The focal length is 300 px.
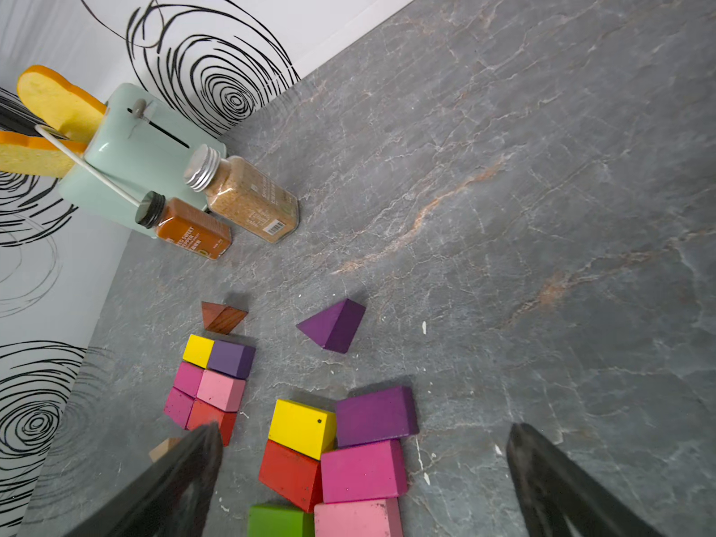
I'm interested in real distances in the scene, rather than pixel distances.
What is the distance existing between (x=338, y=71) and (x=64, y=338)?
777mm

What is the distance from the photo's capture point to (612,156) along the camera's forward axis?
0.615 ft

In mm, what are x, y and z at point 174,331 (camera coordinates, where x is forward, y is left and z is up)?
(449, 270, -86)

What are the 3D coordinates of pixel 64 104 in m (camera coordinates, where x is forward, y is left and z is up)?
(0.421, 0.403, 0.211)

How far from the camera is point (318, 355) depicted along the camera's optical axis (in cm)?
27.5

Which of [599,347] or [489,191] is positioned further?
[489,191]

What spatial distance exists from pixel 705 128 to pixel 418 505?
266mm

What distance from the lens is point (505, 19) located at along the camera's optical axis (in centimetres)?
27.5

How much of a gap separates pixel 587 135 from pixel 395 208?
0.486 ft

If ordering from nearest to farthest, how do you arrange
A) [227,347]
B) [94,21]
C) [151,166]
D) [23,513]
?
[227,347], [151,166], [94,21], [23,513]

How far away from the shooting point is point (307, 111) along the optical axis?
43.4 cm

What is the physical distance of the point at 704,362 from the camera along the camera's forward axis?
13.7 cm

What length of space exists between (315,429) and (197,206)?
15.12 inches

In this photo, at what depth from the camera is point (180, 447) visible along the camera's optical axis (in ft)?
0.27

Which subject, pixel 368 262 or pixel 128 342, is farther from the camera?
pixel 128 342

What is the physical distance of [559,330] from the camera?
17.4 cm

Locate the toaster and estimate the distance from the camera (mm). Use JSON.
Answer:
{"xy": [138, 149], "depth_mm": 402}

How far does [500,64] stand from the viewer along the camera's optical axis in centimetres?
26.2
